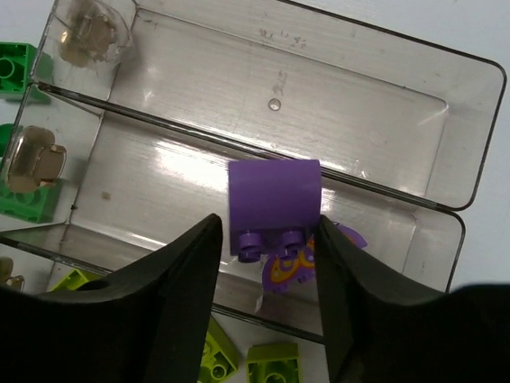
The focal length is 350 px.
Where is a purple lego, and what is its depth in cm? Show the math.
Position in the image: (275, 196)
Opposite edges: (229, 210), (319, 210)
Apparent size = 319 - 229 = 90 px
Physical size ≈ 3.5 cm
Distance = focal length × physical size / apparent size = 350 × 3.5 / 90 = 13.6 cm
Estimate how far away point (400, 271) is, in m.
0.231
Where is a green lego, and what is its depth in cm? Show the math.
Position in the image: (273, 365)
Opposite edges: (247, 372), (299, 368)
Apparent size = √((299 - 247)² + (372 - 368)²) = 52 px
Physical size ≈ 3.1 cm
Distance = focal length × physical size / apparent size = 350 × 3.1 / 52 = 20.9 cm
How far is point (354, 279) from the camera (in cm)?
8.1
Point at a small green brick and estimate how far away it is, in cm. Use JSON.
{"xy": [219, 367], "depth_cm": 21.1}
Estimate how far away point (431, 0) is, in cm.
24.0
